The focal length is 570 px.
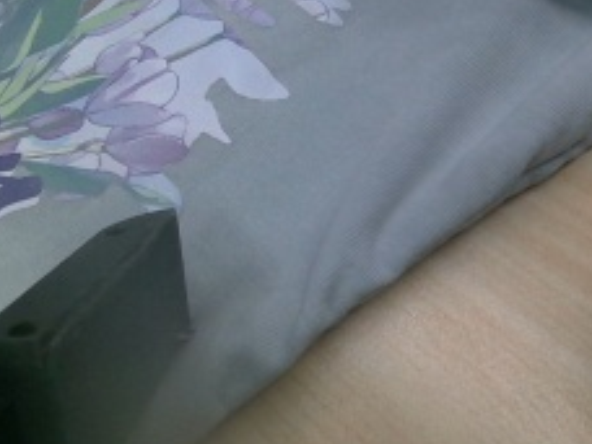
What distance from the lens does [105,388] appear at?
72 millimetres

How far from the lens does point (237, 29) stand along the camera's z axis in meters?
0.133

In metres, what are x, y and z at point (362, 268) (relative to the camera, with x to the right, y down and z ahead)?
(0.013, 0.009, 0.104)

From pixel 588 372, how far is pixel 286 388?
2.03 inches

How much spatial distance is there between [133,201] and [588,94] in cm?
9.2

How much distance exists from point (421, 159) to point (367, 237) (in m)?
0.021

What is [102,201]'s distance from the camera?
0.118 meters

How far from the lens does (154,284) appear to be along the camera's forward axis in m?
0.083

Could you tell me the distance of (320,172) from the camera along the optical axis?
0.373 ft

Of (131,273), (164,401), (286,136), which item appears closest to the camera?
(131,273)

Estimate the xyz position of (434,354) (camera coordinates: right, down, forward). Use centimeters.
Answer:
(2.4, 2.3, 9.6)

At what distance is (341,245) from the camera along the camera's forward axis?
10.7 cm

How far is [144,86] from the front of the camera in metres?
0.129

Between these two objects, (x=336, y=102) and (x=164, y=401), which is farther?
(x=336, y=102)

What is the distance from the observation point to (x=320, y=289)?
0.342 feet

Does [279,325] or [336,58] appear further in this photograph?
[336,58]

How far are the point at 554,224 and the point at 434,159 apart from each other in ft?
0.088

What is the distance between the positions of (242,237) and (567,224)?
0.205 ft

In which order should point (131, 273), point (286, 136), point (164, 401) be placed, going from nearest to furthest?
1. point (131, 273)
2. point (164, 401)
3. point (286, 136)

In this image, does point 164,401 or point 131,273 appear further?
point 164,401

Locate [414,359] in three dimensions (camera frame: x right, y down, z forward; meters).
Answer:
(0.021, 0.024, 0.097)

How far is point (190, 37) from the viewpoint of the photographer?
0.438 ft

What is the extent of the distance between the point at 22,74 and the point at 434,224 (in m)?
0.100
